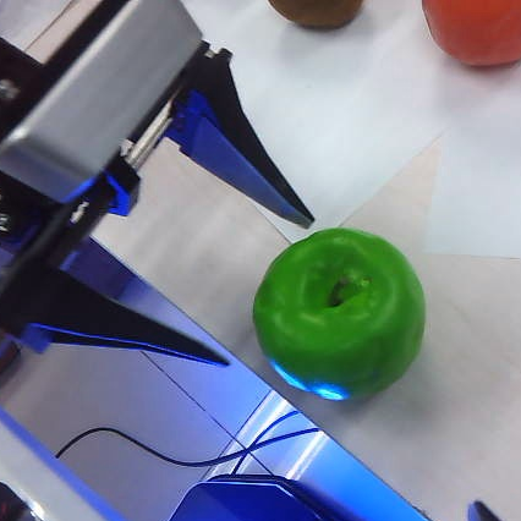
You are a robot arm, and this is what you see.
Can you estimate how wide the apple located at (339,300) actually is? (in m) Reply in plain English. A gripper closing on the apple located at (339,300) needs an opening of about 0.074 meters.
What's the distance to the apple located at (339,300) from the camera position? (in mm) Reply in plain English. Relative to the camera, the apple located at (339,300) sits at a depth of 246 millimeters.
